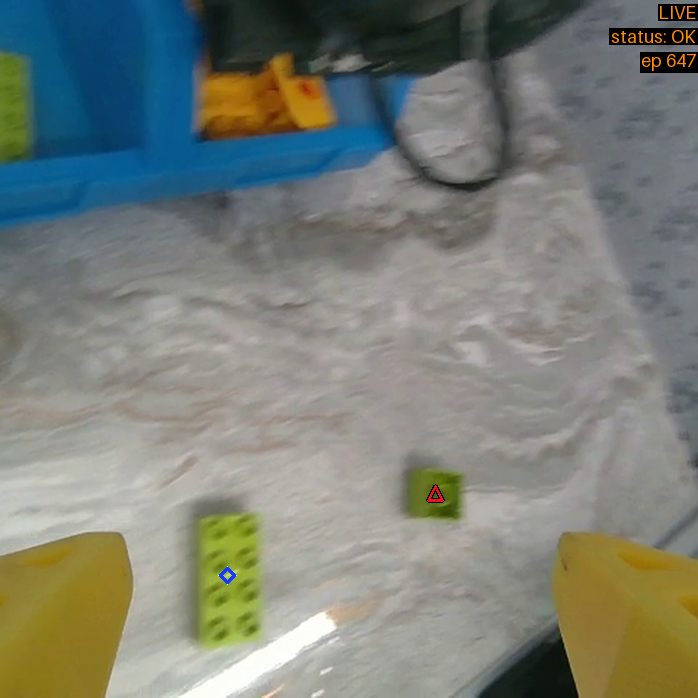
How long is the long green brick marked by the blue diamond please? That's around 6.4cm.
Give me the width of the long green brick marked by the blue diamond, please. About 3.4cm across.
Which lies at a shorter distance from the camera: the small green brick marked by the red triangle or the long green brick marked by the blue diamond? The long green brick.
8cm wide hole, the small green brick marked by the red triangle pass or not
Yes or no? Yes.
